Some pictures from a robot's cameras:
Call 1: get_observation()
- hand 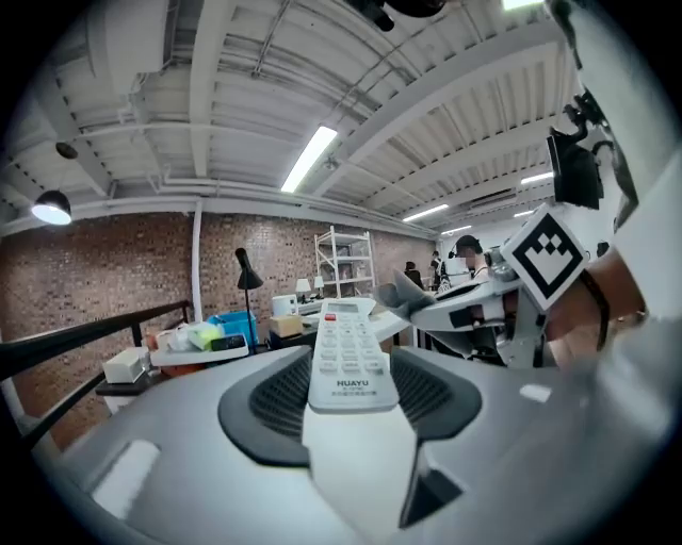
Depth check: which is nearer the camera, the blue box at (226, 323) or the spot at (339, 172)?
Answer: The blue box at (226, 323).
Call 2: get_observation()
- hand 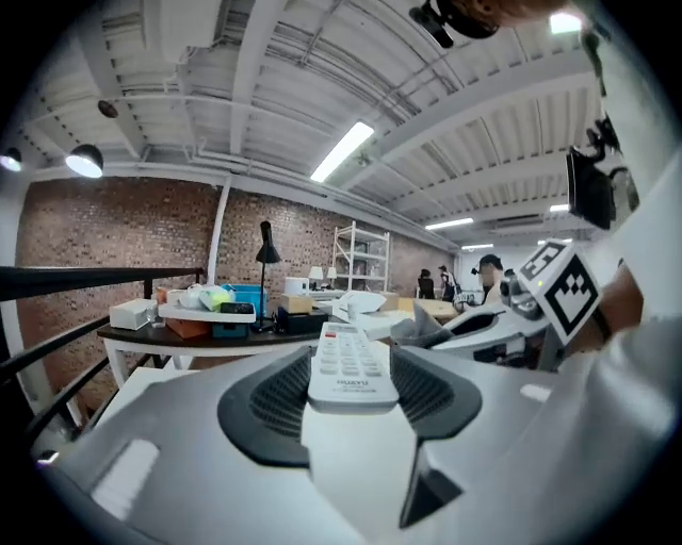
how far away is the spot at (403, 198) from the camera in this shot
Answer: 3.30 m.
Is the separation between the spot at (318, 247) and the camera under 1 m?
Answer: No.
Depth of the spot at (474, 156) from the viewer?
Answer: 1.70 m.
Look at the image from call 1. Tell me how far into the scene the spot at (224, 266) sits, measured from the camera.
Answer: 2.12 m.
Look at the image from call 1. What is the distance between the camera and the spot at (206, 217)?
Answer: 1.99 m.
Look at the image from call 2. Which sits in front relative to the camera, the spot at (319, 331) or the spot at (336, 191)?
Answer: The spot at (319, 331).
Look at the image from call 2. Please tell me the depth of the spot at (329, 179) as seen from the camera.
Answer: 2.88 m.
